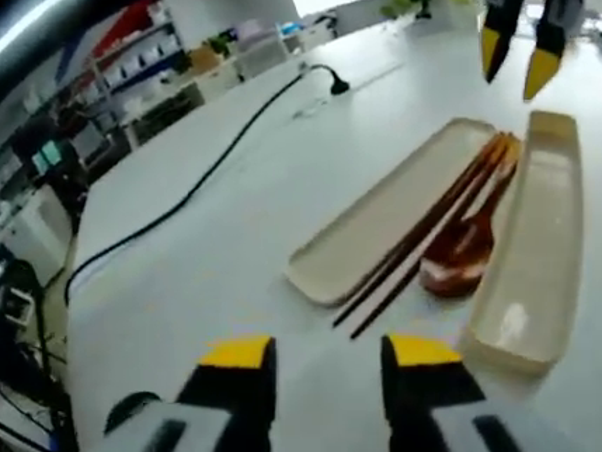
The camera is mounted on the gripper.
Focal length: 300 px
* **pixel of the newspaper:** Can't see any newspaper.
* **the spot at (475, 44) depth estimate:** 0.50 metres.
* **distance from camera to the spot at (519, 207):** 0.17 metres.
